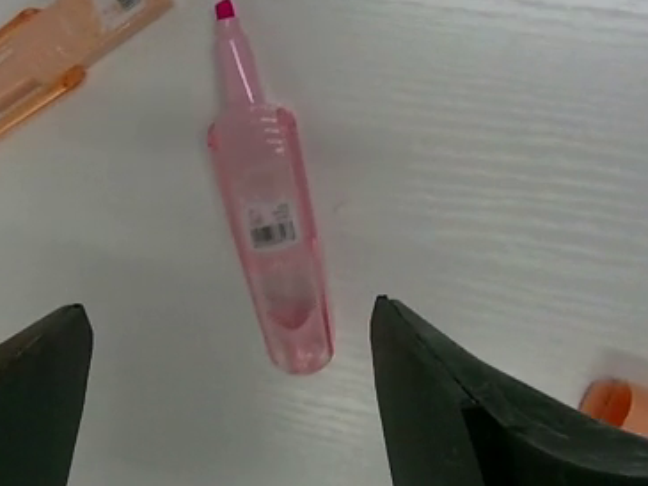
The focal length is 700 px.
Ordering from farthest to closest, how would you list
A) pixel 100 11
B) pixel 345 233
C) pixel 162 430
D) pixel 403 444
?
pixel 162 430
pixel 345 233
pixel 100 11
pixel 403 444

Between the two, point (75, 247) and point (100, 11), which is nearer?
point (100, 11)

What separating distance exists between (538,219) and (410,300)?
4.6 cm

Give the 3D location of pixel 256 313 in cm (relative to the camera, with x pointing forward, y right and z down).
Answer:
(22.6, -2.2, 2.2)

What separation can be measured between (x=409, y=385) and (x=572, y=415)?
31mm

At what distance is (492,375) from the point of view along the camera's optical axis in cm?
10.3

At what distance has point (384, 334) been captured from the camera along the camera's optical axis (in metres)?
0.136

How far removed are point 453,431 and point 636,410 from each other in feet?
0.491

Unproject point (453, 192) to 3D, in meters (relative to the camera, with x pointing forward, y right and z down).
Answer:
(0.219, 0.039, -0.016)

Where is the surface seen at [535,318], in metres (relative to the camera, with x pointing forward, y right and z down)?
(0.228, 0.066, 0.024)

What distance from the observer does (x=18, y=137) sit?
0.222 meters

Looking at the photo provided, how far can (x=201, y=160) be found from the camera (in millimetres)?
221

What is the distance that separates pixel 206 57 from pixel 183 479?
14.8cm

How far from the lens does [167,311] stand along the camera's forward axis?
0.234 m

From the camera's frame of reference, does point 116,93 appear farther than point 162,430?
No

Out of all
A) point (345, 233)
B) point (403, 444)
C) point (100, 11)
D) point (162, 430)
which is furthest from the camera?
point (162, 430)

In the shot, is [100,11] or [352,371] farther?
[352,371]

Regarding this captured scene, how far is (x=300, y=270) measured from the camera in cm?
21.6

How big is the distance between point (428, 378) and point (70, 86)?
158 mm

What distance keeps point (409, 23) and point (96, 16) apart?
92 mm

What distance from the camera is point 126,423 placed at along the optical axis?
0.246 metres

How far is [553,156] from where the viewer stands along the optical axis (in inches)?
8.45

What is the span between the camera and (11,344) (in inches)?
4.43
